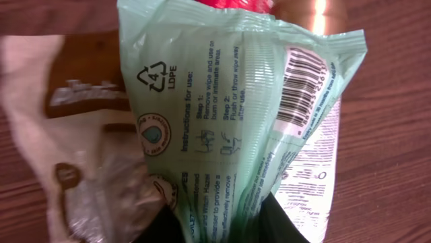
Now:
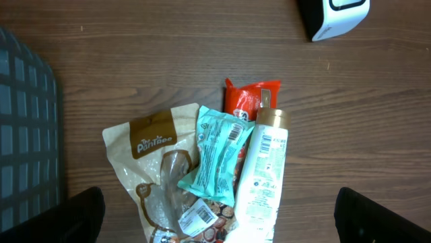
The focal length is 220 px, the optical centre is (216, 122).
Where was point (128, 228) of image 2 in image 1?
out of view
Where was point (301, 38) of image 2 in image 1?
out of view
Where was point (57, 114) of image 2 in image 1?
out of view
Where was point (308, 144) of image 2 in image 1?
[358, 77]
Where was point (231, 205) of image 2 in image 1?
hidden
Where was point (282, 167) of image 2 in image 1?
[335, 134]
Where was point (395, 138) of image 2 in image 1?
out of view
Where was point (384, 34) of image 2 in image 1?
out of view
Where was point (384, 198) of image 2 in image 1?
out of view
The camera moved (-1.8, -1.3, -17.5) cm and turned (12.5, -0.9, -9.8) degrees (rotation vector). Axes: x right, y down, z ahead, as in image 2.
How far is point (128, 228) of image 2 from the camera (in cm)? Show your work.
Same point in image 1: out of view, so can't triangulate
Depth by eye ≈ 33.5 cm
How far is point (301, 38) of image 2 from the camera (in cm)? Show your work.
Same point in image 1: out of view, so can't triangulate
Depth by eye ≈ 40.3 cm
